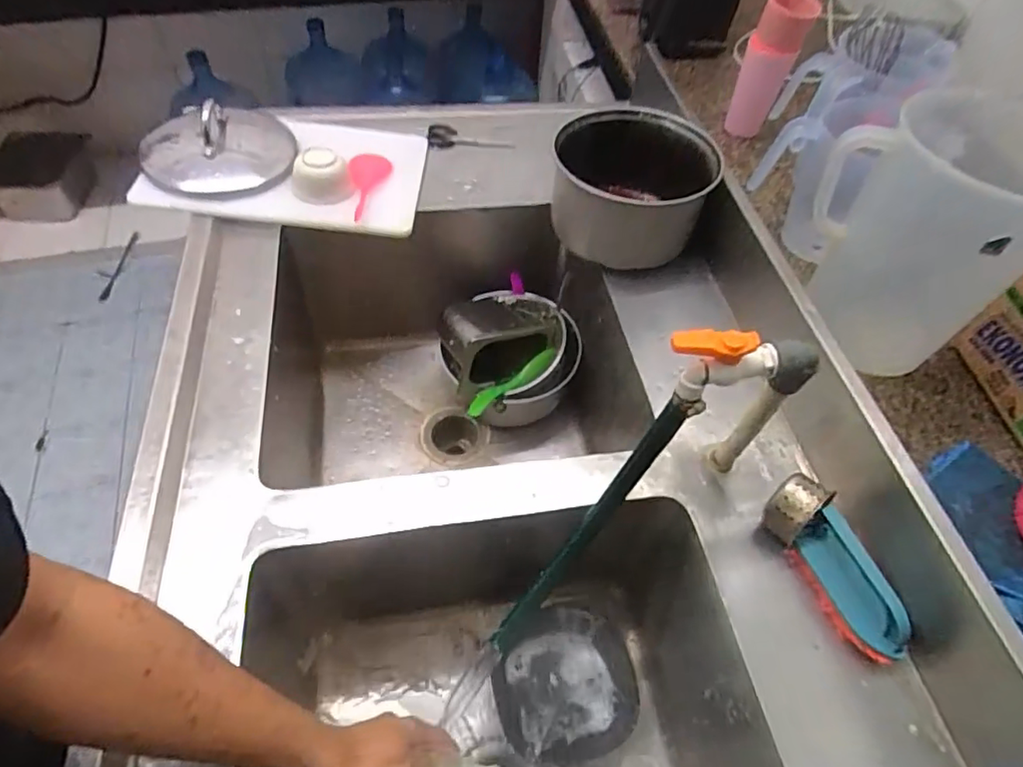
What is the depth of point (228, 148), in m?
0.87
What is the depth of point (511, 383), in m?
0.91
